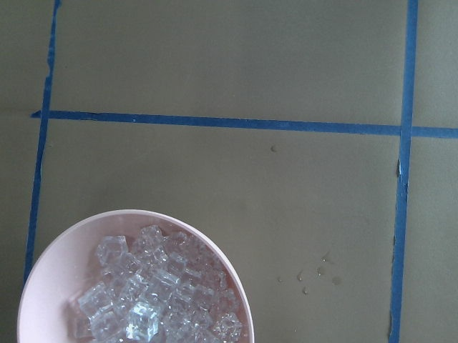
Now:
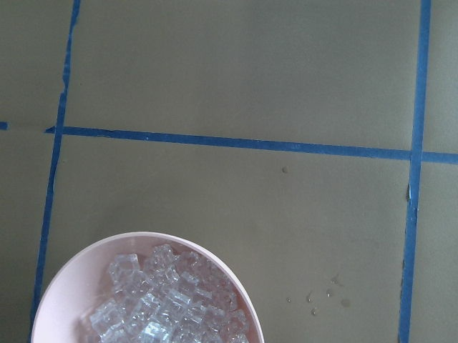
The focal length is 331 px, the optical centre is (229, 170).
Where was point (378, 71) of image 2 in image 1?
[367, 45]
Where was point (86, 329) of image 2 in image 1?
[76, 312]
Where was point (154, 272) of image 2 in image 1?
[143, 253]
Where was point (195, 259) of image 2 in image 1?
[184, 239]
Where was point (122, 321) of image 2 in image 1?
[111, 303]
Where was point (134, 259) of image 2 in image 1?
[123, 240]
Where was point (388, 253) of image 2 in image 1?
[378, 229]
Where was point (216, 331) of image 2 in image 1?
[205, 310]
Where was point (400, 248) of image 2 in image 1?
[391, 224]
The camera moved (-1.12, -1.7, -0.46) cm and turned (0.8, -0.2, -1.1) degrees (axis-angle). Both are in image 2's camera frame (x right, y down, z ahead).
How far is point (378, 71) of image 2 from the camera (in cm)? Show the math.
Same point in image 1: (367, 45)
Lens distortion: small
With the camera's turn undone = (367, 45) rotated by (-0.8, 0.2, 1.1) degrees = (370, 53)
Shift in y = 53 - 71 = -18 px
Pixels from centre = 53 - 170 = -117 px
Depth = (focal length * move down - pixels from centre * move ahead) / shift = (331 * (-1.7) - (-117) * (-0.46)) / (-18) = (-562.7 - 53.82) / (-18) = -616.52 / (-18) = 34.3 cm
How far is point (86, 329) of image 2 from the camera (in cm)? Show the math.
Same point in image 1: (76, 312)
Lens distortion: small
With the camera's turn undone = (76, 312) rotated by (-0.8, 0.2, 1.1) degrees = (74, 314)
Shift in y = 314 - 329 = -15 px
Pixels from centre = 314 - 170 = 144 px
Depth = (focal length * move down - pixels from centre * move ahead) / shift = (331 * (-1.7) - 144 * (-0.46)) / (-15) = (-562.7 - (-66.24)) / (-15) = -496.46 / (-15) = 33.1 cm
